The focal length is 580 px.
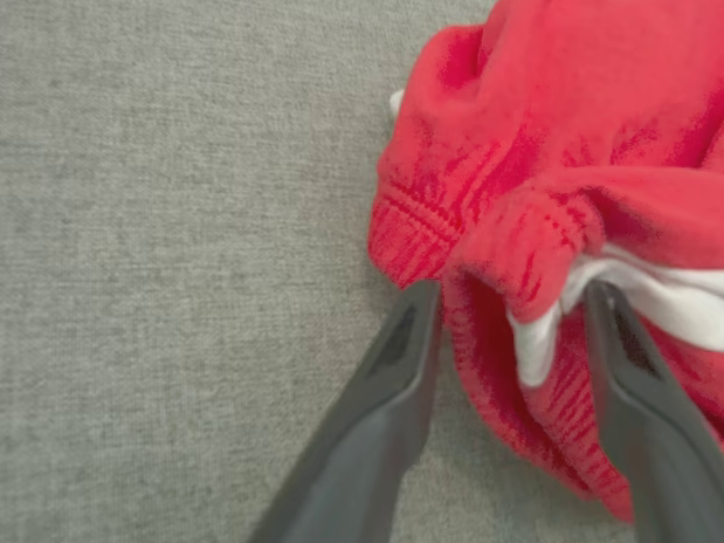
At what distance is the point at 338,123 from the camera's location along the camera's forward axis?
0.164 metres

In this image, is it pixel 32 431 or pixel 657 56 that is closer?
pixel 32 431

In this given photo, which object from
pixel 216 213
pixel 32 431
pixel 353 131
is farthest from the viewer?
pixel 353 131

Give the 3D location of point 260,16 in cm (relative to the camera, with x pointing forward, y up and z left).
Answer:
(17.8, 7.5, 2.9)

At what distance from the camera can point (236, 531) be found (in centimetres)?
11.3

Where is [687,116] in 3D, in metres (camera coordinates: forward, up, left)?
(0.147, 0.045, -0.091)

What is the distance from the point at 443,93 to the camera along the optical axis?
139mm

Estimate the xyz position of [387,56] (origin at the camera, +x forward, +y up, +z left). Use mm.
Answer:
(183, 68, -8)

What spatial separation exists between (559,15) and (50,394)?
5.88 inches

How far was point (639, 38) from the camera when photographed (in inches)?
5.93

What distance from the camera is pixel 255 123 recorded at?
15.7 centimetres

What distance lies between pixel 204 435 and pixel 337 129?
0.283ft

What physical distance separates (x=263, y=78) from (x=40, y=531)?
11.6cm

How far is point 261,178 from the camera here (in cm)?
15.0

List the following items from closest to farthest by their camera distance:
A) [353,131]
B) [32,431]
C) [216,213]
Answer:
[32,431] → [216,213] → [353,131]

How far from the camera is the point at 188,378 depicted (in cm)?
12.4

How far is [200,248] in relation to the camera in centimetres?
13.7

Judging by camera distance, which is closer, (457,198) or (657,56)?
(457,198)

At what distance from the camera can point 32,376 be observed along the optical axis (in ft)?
0.390

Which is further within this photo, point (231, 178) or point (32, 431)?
point (231, 178)

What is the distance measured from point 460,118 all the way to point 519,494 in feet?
0.285

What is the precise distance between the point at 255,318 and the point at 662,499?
92 millimetres
